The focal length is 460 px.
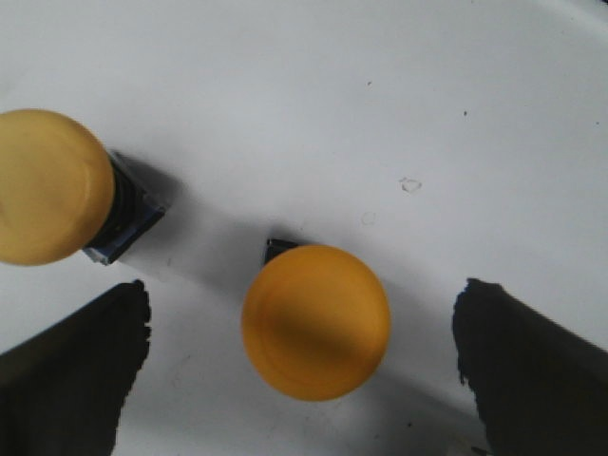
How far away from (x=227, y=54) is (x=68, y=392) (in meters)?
0.150

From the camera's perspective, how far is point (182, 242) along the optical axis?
188mm

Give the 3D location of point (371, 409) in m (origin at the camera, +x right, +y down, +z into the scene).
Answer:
(0.027, 0.083, 0.192)

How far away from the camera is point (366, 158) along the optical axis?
0.656 feet

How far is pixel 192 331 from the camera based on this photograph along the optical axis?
186 mm

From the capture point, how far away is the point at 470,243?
0.203 metres

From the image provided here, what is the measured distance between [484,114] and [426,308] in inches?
3.51

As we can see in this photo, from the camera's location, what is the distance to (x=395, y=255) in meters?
0.198

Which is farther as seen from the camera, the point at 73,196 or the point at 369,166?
the point at 369,166

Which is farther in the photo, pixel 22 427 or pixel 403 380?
pixel 403 380

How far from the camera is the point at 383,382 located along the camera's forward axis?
19.3 centimetres

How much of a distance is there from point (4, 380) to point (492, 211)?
18.7 cm

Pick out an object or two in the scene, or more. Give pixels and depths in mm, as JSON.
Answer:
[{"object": "smooth white counter", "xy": [332, 105], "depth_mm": 200}, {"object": "yellow buttons", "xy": [316, 321], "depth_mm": 117}]

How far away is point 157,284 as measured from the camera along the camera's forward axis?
0.610ft

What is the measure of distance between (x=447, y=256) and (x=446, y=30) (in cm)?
10.0

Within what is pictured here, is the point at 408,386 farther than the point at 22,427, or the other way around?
the point at 408,386

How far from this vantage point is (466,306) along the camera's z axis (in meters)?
0.118

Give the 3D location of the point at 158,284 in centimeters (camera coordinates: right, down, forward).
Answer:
(-5.8, 3.1, 18.6)
